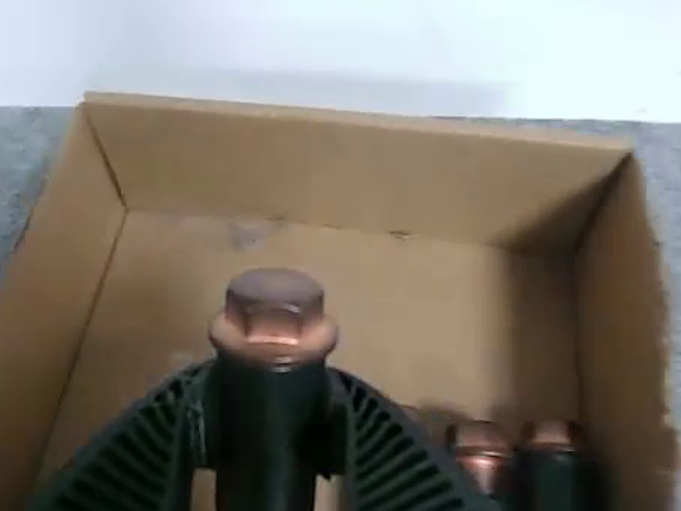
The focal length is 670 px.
What's the z-distance of the copper bolt located at column 274, row 316 from the camera? Report lengths in cm. Leave out the unit.
Answer:
10.6
Give an estimate of the distance between the black sleeve located at column 268, row 472 and the box located at column 362, row 174. Report lengths in cm. Leave out the unit.
Answer:
11.9
Can you tell if the surface at column 623, row 398 is closer to the camera than the box located at column 362, row 174?
Answer:
Yes.
Need depth of the surface at column 629, row 327 from the camera. Report lengths in cm. Leave out the unit.
Answer:
18.1
How far is the black sleeve located at column 268, row 472 from where the picture was taken? Report lengths in cm. Leave out the unit.
Answer:
11.0
The surface at column 265, row 354 is how far from the camera? Report lengths in cm. Leave out the unit.
Answer:
10.3
Say how far the copper bolt located at column 274, row 316 is from the surface at column 265, row 354. Report lengths in cm. Leave out the unit.
Answer:
0.6
